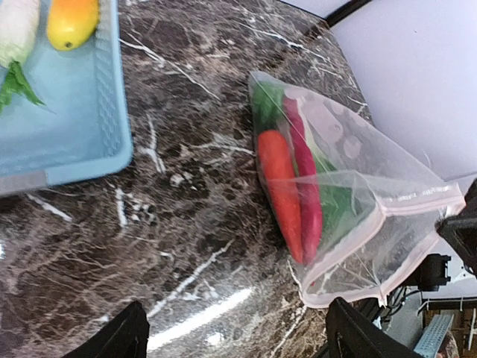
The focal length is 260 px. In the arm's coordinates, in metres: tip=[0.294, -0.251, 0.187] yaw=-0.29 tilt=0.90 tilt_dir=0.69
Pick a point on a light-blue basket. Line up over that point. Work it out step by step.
Light-blue basket: pixel (75, 138)
Where the gripper would land: (136, 276)
Gap right in the picture ≈ -0.077 m
Gap up in the picture ≈ 0.132 m
Picture right, in the arm's axes = (cos(yaw), sin(yaw)) = (cos(-0.29), sin(-0.29)) = (0.958, -0.286)
Picture up, in the arm's axes = (-sin(yaw), cos(yaw)) = (0.286, 0.958)
Move = gap right × picture right + gap up × picture up = -0.077 × (0.958, -0.286) + 0.132 × (0.286, 0.958) = (-0.036, 0.148) m
New position = tip + move = (0.294, -0.251) + (-0.036, 0.148) = (0.258, -0.103) m
Distance to move = √((-0.036)² + 0.148²) = 0.152 m
Lined up before moving (within 0.02 m)? 0.152 ≥ 0.02, so no
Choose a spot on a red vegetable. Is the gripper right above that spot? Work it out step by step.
Red vegetable: pixel (273, 151)
Where the gripper would land: (136, 276)
Gap right in the picture ≈ 0.148 m
Gap up in the picture ≈ 0.150 m
Picture right, in the arm's axes = (cos(yaw), sin(yaw)) = (cos(-0.29), sin(-0.29)) = (0.958, -0.286)
Picture up, in the arm's axes = (-sin(yaw), cos(yaw)) = (0.286, 0.958)
Move = gap right × picture right + gap up × picture up = 0.148 × (0.958, -0.286) + 0.150 × (0.286, 0.958) = (0.185, 0.101) m
New position = tip + move = (0.294, -0.251) + (0.185, 0.101) = (0.479, -0.150) m
Distance to move = √(0.185² + 0.101²) = 0.211 m
Lined up (within 0.02 m)? 0.211 ≥ 0.02, so no
